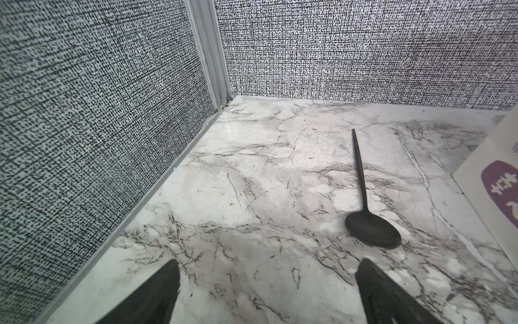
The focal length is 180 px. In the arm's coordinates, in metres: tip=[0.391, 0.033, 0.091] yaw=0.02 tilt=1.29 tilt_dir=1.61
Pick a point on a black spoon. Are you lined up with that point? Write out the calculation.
Black spoon: at (365, 225)
Where the gripper would land if lowered straight down: (270, 309)
Error right in the image ≈ 0.097 m
Error up in the image ≈ 0.059 m
Image right, in the arm's axes = (cos(yaw), sin(yaw)) = (cos(0.02), sin(0.02)) = (1.000, 0.020)
Image up, in the arm's axes = (-sin(yaw), cos(yaw)) = (-0.020, 1.000)
Move = error right × image right + error up × image up = 0.097 × (1.000, 0.020) + 0.059 × (-0.020, 1.000) = (0.096, 0.061) m
New position = tip + move = (0.391, 0.033) + (0.096, 0.061) = (0.487, 0.094) m
Distance to move = √(0.096² + 0.061²) = 0.114 m
Lined up (within 0.02 m)? 0.114 ≥ 0.02, so no
